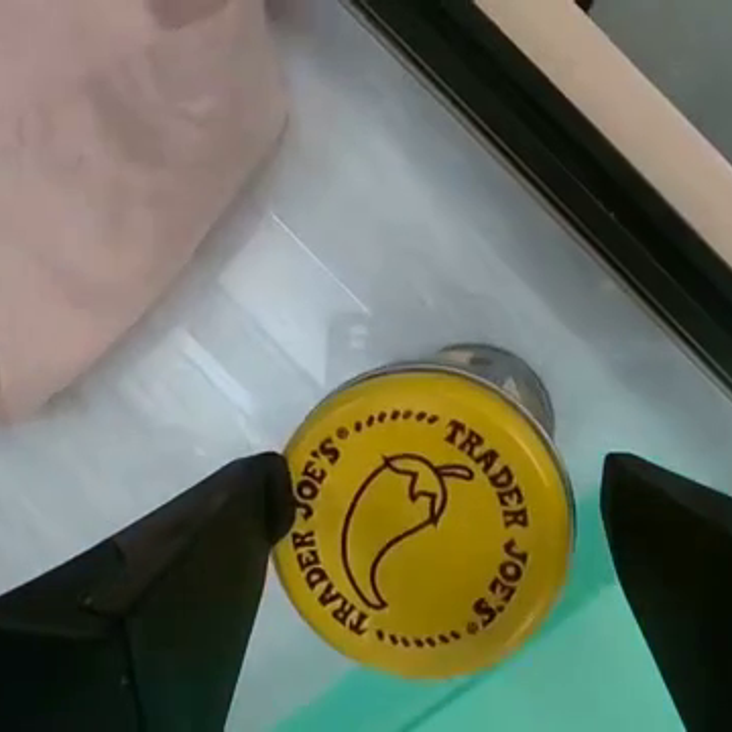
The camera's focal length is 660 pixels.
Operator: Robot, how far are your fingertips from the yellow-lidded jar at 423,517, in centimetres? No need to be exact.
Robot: 1
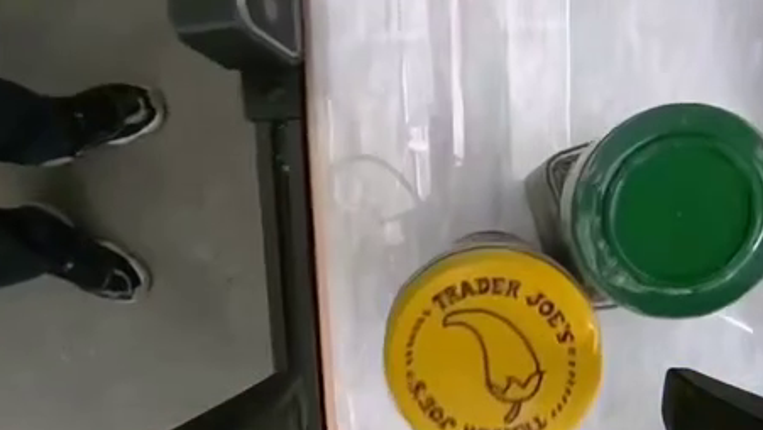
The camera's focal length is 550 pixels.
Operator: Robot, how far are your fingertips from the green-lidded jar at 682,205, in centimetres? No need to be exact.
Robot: 5
